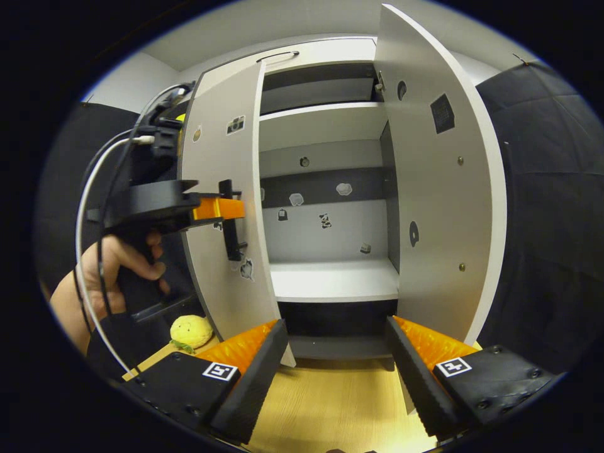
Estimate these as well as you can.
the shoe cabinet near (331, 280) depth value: 18.8 in.
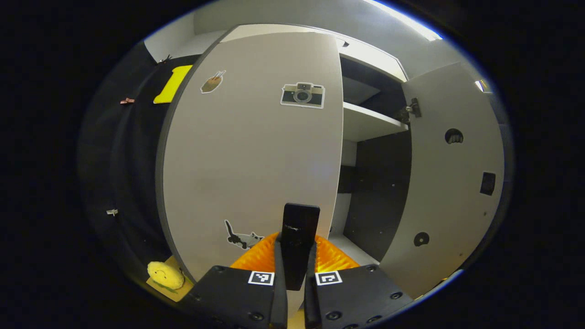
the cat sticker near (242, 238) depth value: 6.5 in.
